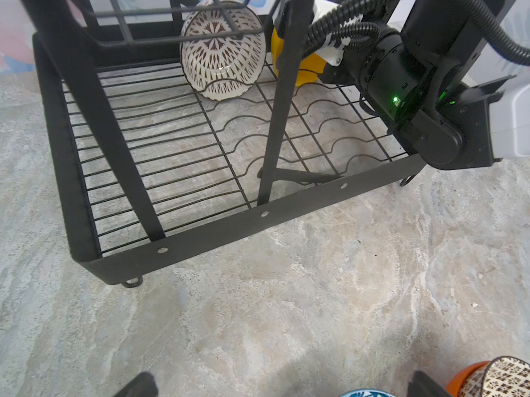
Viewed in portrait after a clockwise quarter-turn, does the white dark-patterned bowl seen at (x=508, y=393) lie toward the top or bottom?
bottom
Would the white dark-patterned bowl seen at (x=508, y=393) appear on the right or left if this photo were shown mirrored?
left
